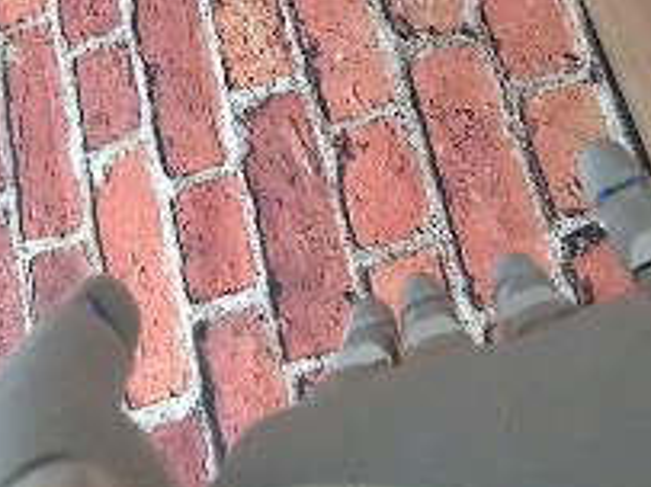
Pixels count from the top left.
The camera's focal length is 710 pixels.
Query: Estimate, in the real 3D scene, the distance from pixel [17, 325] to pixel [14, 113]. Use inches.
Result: ~6.7 in
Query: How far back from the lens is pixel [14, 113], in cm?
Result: ~62.2 cm
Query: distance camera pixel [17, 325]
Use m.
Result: ~0.593 m
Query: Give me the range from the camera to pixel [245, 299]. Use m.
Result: ~0.542 m
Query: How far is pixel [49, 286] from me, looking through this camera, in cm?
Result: ~58.8 cm
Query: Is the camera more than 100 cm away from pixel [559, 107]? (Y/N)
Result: N
